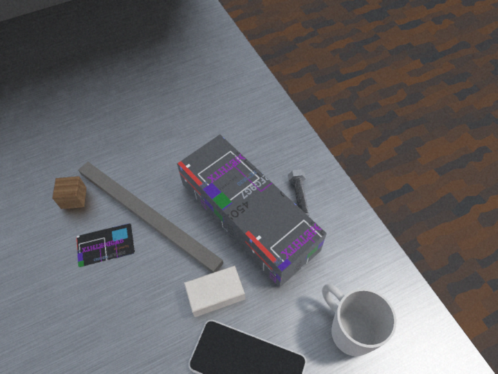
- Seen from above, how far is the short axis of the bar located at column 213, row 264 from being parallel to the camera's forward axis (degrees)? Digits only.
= 37
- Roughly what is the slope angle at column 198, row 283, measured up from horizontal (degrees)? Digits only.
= 0
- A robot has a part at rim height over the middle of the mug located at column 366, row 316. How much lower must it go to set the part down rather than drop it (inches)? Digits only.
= 3.1
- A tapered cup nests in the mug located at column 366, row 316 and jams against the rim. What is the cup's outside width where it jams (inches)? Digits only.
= 2.6
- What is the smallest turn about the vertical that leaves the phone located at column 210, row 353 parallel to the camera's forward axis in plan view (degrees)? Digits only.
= 68
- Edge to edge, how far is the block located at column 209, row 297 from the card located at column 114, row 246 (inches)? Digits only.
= 4.0
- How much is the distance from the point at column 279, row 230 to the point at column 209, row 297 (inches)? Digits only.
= 5.3
